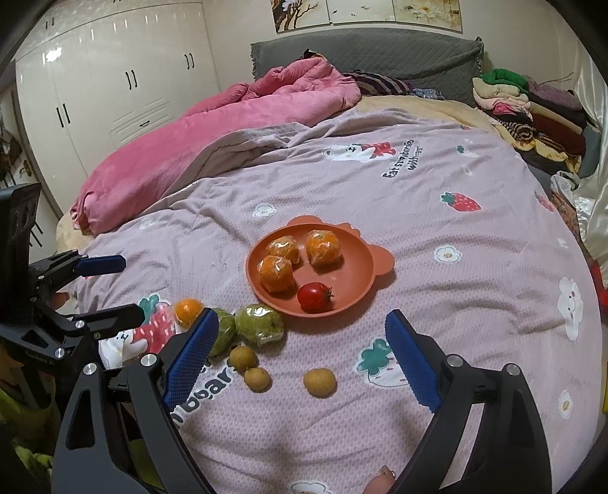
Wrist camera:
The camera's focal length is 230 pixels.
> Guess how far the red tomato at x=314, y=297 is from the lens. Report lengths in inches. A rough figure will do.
~9 in
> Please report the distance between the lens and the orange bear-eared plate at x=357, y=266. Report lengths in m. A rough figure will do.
~0.26 m
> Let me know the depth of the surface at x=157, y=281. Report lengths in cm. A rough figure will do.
~29 cm
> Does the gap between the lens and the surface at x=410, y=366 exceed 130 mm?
no
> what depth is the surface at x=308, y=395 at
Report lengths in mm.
~176 mm
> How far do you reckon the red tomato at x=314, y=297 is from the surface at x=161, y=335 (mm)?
~193 mm
